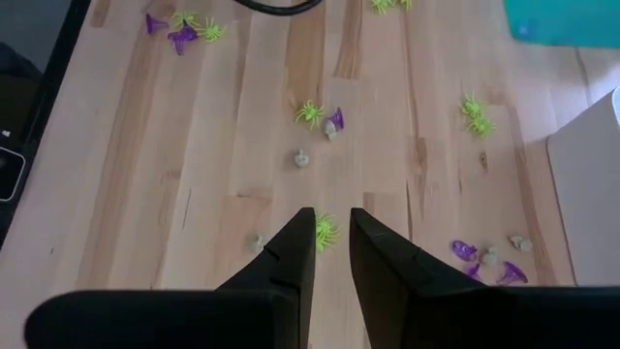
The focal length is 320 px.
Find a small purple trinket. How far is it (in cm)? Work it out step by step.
Location: (463, 250)
Edge pixels: (451, 245), (476, 256)
Span in pixels = √((476 − 451)² + (256 − 245)²) = 27 px
Real span ≈ 2.5 cm
Distance from the camera = focal length × real span ÷ span in pixels = 320 × 2.5 ÷ 27 = 29.6 cm
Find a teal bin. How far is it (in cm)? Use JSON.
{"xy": [547, 22], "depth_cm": 34.4}
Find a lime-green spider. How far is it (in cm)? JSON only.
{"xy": [311, 112], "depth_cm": 33.1}
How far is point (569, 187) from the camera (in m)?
0.30
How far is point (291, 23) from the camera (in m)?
0.37
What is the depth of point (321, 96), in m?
0.34
